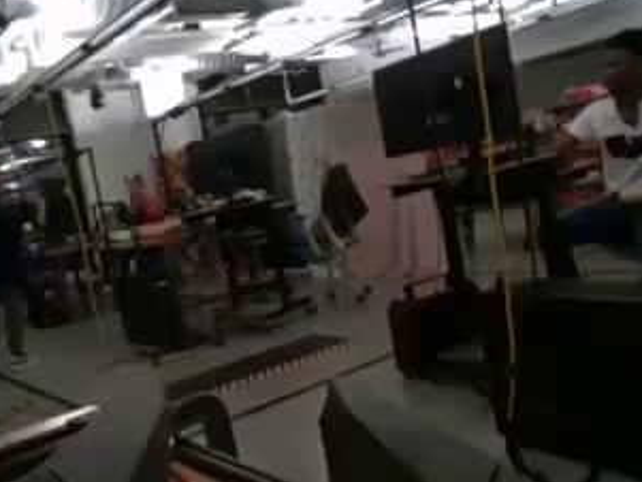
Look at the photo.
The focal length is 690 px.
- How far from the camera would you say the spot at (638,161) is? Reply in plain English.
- Close to 2.89 meters.
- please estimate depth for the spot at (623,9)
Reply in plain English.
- Maybe 5.30 meters.
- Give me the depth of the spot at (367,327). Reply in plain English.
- Looks like 4.54 meters.
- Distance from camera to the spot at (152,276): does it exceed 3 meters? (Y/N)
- Y
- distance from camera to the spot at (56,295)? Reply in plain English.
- It's roughly 5.23 meters from the lens.
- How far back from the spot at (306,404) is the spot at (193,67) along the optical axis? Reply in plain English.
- 1.94 meters behind.
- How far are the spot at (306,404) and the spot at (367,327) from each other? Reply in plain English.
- Straight line: 1.27 meters.
